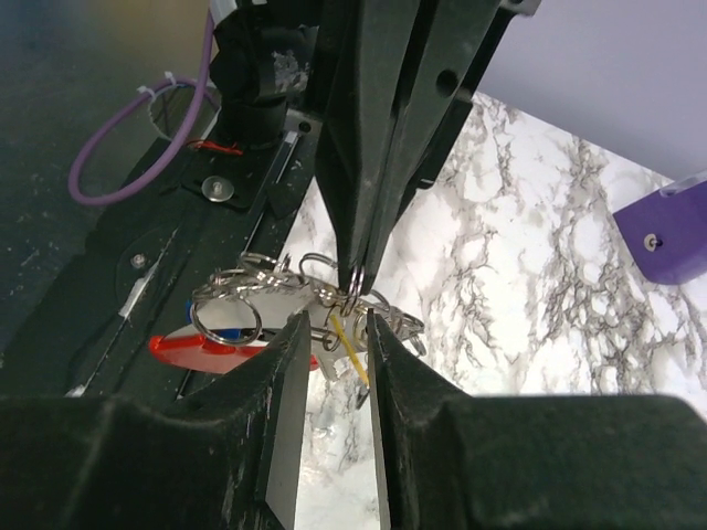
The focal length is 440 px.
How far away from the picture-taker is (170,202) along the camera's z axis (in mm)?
402

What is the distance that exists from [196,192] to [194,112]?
104mm

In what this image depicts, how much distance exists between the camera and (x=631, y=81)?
0.605 m

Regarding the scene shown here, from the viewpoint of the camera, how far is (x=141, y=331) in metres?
0.343

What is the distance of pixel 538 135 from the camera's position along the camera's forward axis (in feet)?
2.055

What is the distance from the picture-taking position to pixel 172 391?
33.2 centimetres

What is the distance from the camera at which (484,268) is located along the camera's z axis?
1.564 ft

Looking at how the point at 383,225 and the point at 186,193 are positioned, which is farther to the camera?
the point at 186,193

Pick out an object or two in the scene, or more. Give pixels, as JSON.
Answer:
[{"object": "thin yellow key", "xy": [351, 354]}]

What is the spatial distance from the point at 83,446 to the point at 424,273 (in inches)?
16.85

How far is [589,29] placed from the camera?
1.853 ft

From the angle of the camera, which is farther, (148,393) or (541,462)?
(148,393)

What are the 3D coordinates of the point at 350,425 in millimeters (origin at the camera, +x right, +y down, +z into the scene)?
(-5, 130, 356)

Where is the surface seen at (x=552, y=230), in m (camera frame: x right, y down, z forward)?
(0.245, -0.046, 0.538)

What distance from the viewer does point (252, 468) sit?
69mm

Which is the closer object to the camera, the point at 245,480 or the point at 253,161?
the point at 245,480

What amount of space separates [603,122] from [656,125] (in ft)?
0.246

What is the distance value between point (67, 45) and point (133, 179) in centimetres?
18.9
